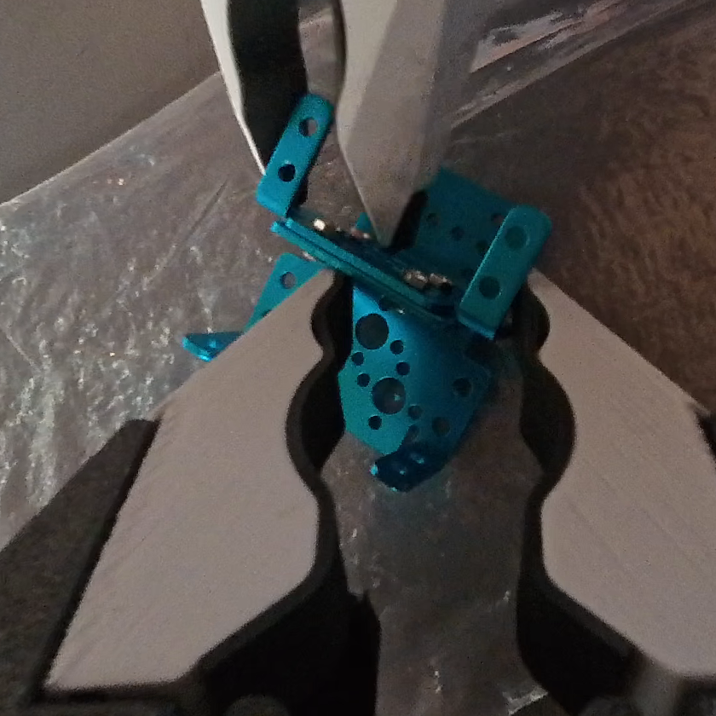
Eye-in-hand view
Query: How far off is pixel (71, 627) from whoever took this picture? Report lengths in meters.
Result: 0.071 meters
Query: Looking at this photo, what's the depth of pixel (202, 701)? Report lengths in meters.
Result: 0.066 meters
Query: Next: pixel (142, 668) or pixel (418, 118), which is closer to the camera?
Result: Pixel (142, 668)
